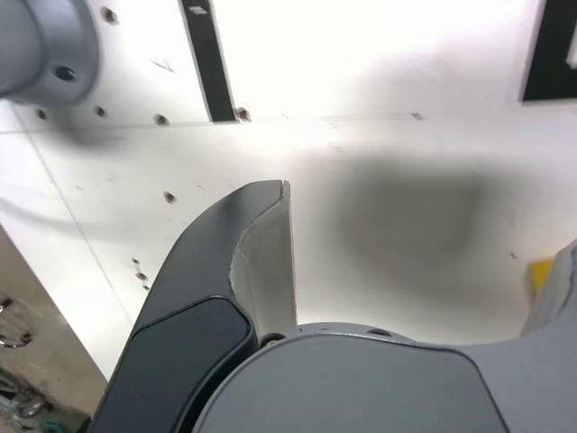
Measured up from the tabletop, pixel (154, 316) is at 18.0 cm.
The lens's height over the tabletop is 22.0 cm.
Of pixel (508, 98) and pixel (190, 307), pixel (190, 307) is higher.
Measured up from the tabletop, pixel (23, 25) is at 3.1 cm.
